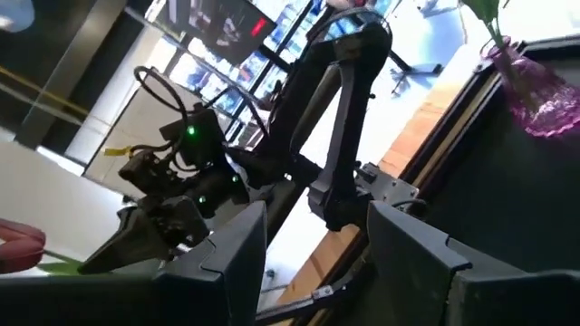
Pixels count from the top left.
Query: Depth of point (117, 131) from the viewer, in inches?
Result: approximately 102.5 inches
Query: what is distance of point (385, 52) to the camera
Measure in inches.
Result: approximately 17.0 inches
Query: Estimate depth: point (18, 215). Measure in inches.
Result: approximately 111.1 inches
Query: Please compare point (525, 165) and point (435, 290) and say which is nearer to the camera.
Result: point (435, 290)
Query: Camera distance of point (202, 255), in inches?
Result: approximately 2.5 inches
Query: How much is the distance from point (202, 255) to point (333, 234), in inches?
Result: approximately 23.5 inches
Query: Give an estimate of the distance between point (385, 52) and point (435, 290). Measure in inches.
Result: approximately 16.7 inches
